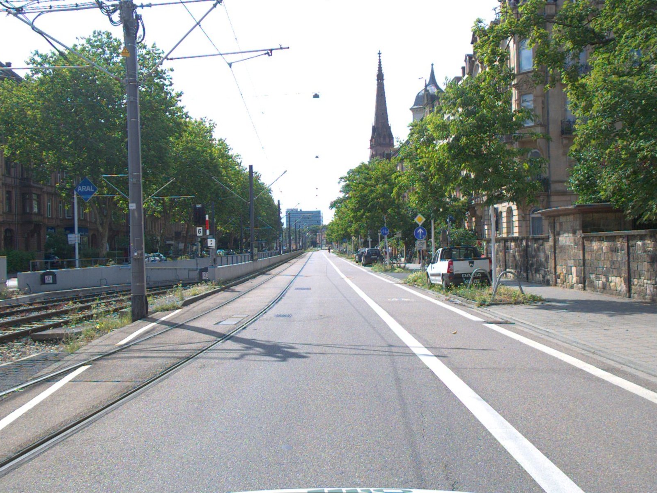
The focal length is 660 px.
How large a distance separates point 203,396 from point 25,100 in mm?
58886

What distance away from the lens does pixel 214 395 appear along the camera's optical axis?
22.9 feet

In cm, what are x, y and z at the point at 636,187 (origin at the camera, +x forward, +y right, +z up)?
(1551, 719, 131)

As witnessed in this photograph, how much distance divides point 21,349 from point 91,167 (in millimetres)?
49814

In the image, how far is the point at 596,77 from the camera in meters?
15.6

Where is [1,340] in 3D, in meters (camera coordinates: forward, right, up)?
(12.99, -6.42, -1.76)

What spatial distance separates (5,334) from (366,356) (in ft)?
31.1

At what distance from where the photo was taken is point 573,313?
1474cm

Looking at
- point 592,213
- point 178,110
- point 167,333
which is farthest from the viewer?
point 178,110

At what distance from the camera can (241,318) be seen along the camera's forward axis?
14596 mm

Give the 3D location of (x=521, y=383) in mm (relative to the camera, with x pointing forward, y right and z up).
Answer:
(7638, 2220, -1495)

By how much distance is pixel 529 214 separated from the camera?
1833 inches

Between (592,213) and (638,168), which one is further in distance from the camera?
(592,213)

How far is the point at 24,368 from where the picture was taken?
878cm

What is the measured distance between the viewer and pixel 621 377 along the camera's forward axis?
8.04 meters

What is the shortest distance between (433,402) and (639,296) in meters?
13.1

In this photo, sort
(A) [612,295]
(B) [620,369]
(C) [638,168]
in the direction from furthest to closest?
(A) [612,295], (C) [638,168], (B) [620,369]

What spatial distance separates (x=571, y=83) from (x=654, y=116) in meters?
4.91

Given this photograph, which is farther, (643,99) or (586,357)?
(643,99)

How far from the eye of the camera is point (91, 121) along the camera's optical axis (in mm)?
54358

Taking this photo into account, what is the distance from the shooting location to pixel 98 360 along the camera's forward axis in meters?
9.33

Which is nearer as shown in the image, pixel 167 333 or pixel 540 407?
pixel 540 407

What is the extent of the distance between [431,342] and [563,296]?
8997 millimetres
